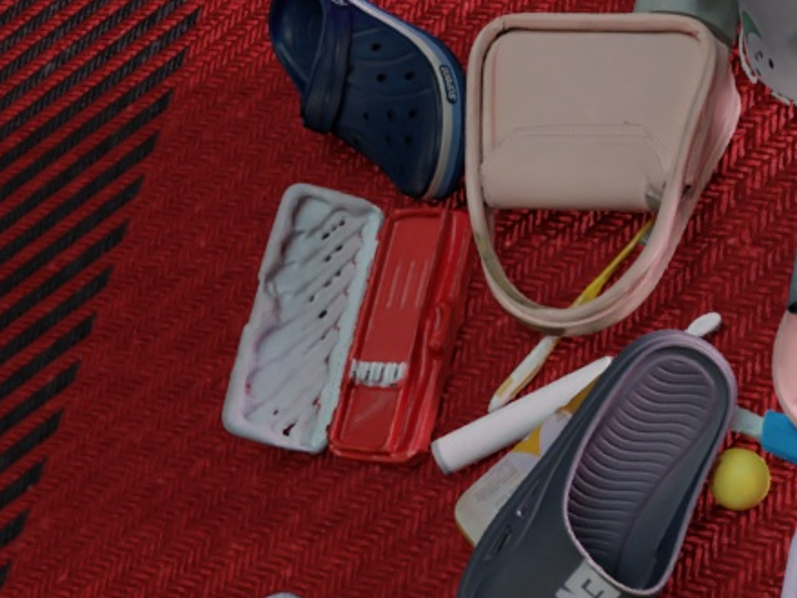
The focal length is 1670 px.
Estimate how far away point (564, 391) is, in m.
1.140
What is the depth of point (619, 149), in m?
1.139
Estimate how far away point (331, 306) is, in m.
1.188
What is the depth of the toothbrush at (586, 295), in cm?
118.4
